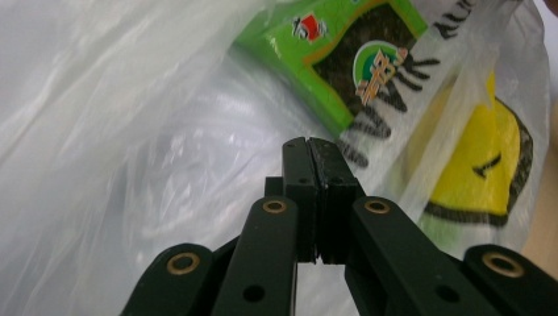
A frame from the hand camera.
Q1. Estimate depth: the packet at (342, 59).
A: 9 cm
B: 14 cm
A1. B: 14 cm

Q2. At what distance from the camera does pixel (341, 75) appear?
A: 9 cm
B: 21 cm
C: 14 cm
A2. C: 14 cm

Q3. Now find how far the packet at (342, 59) is from pixel (124, 215).
A: 6 cm
B: 12 cm
C: 24 cm
A3. B: 12 cm

Q4. What distance separates pixel (162, 131) from the camera?
A: 12 cm
B: 20 cm
A4. A: 12 cm

Q5. What's the camera depth reading for pixel (138, 187)?
A: 8 cm
B: 11 cm
A5. B: 11 cm

